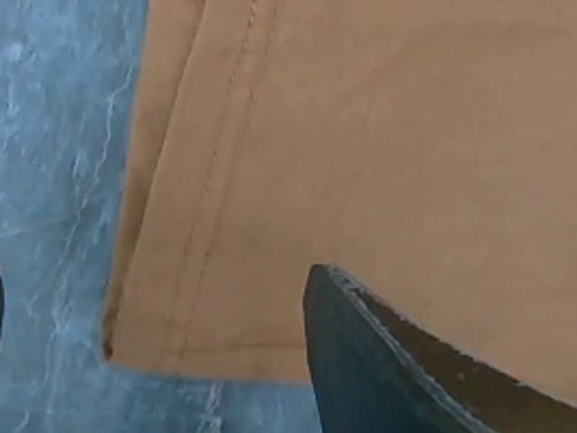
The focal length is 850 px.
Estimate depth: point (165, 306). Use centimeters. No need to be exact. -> ~19 cm.
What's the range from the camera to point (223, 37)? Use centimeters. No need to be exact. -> ~16 cm.
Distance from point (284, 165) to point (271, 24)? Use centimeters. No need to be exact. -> ~3 cm.
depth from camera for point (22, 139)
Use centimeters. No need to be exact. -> ~16 cm.
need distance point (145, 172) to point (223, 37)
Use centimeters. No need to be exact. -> ~3 cm.
